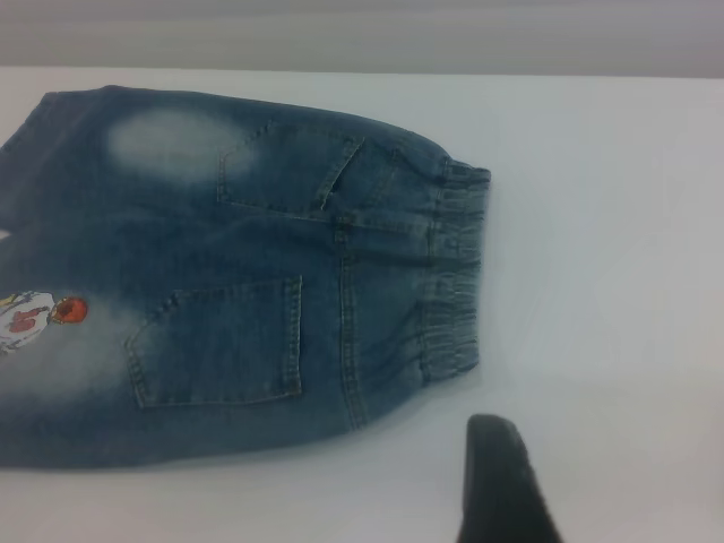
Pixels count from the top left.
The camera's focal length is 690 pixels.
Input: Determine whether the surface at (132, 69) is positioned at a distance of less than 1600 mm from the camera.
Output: yes
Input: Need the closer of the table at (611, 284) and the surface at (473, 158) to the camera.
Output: table at (611, 284)
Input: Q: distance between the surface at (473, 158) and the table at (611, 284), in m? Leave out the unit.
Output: 0.170
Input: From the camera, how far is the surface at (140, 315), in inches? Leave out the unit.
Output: 20.4
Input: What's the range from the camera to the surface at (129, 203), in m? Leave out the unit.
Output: 0.599
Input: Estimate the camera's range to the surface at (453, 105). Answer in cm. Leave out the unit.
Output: 65.7
